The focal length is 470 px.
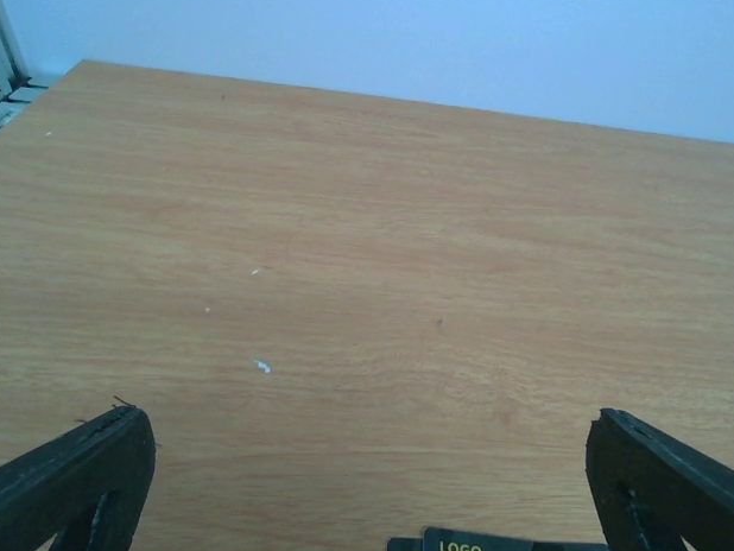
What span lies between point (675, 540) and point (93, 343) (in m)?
0.214

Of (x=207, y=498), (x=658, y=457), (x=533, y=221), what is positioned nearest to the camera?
(x=658, y=457)

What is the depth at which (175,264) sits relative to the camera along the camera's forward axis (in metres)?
0.244

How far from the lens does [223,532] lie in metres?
0.158

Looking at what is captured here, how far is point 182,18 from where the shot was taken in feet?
1.262

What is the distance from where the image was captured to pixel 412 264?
270 mm

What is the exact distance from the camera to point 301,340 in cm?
22.0

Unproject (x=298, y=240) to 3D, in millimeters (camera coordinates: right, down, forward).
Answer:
(-40, -20, 272)

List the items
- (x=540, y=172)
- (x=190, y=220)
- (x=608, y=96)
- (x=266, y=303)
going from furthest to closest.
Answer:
(x=608, y=96), (x=540, y=172), (x=190, y=220), (x=266, y=303)

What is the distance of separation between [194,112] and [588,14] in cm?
33.9

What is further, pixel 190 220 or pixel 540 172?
pixel 540 172

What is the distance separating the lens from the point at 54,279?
0.741 ft

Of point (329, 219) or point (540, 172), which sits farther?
point (540, 172)

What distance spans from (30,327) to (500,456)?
0.694ft

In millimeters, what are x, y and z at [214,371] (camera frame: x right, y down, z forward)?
(-66, 42, 202)

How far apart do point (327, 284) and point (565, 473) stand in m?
0.141

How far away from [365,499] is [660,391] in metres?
0.158

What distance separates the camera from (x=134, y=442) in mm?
87

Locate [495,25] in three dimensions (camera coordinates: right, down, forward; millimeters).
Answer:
(111, -215, 394)

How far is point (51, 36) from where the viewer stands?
0.392 metres

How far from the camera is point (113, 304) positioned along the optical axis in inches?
8.67

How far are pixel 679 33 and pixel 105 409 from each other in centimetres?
51.2

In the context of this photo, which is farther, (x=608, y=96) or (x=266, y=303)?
(x=608, y=96)
